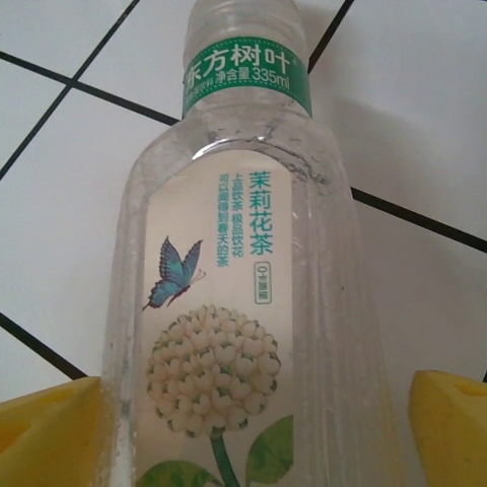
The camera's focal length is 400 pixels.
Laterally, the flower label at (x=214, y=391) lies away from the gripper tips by 0.9 cm left.
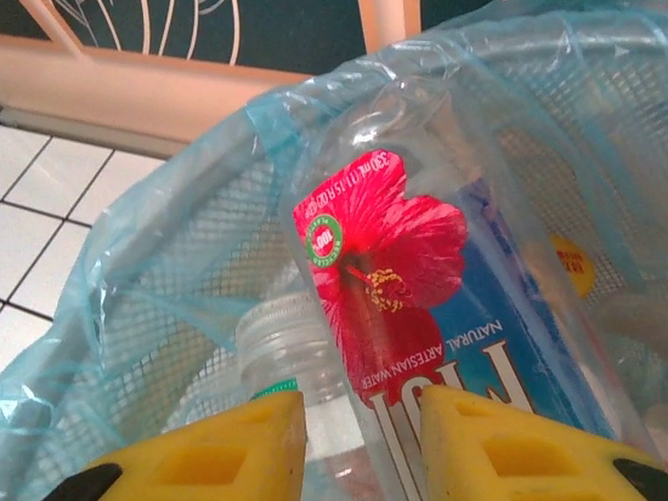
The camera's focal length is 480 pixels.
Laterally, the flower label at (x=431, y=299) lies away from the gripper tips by 1.4 cm right.
